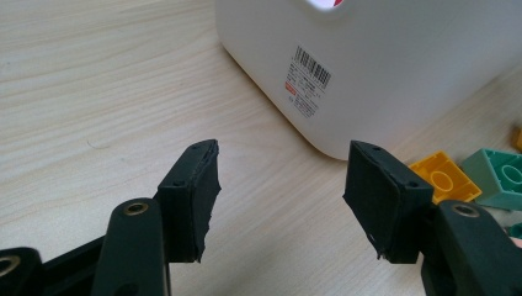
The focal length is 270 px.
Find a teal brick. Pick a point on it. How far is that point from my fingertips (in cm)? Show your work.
Where the fingertips would meet: at (283, 165), depth ≈ 11.4 cm
Teal brick: at (501, 176), depth ≈ 16.4 cm
Ahead = object depth − fingertip depth = 16.4 − 11.4 = 5.0 cm
Right of the fingertips ≈ 13.9 cm
Down from the fingertips ≈ 1.0 cm
Total distance = √(ahead² + right² + down²) = √(5.0² + 13.9² + 1.0²) = 14.8 cm
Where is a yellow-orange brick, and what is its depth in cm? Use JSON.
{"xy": [441, 179], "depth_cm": 15.5}
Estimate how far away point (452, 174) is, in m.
0.159
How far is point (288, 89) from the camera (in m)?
0.157
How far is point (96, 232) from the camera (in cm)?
13.3
